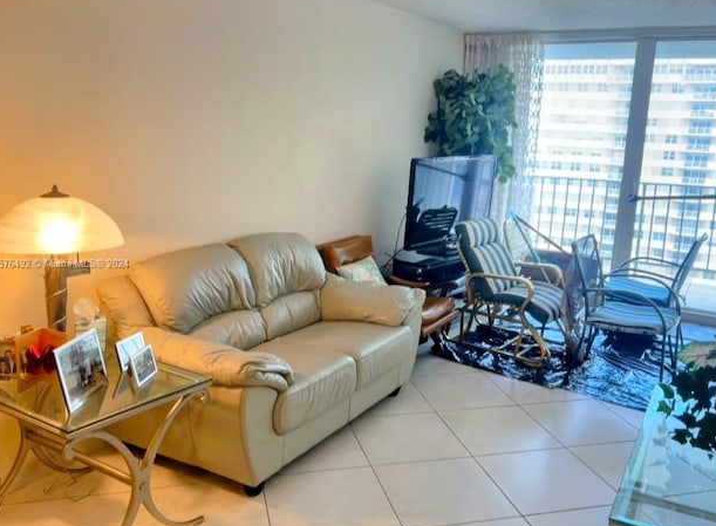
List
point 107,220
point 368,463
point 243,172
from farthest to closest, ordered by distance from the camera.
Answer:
point 243,172
point 368,463
point 107,220

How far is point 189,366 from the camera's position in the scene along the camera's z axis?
7.37 feet

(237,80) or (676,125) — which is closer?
(237,80)

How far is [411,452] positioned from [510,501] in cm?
49

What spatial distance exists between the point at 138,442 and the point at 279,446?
1.96 feet

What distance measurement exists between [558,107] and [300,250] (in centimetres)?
292

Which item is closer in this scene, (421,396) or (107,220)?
(107,220)

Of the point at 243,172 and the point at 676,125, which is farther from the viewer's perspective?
the point at 676,125

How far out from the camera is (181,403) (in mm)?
2082

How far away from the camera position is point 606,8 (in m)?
3.73

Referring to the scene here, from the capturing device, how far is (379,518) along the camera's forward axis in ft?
7.28

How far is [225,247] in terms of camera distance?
9.70 feet

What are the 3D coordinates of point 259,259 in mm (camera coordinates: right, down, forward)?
(-483, -17, 3027)

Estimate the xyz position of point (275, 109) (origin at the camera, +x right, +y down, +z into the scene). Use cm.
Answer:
(-43, -81, 324)

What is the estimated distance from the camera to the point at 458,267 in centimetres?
415

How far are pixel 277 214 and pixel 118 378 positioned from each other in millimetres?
1506

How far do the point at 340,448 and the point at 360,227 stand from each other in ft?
5.78

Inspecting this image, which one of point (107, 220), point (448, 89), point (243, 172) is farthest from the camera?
point (448, 89)

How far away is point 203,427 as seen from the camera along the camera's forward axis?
7.44 feet

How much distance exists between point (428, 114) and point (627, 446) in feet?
9.24

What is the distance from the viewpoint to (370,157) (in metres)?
4.11

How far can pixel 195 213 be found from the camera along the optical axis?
294 cm

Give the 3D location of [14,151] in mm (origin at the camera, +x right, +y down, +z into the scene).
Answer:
(-1226, -397, 2195)
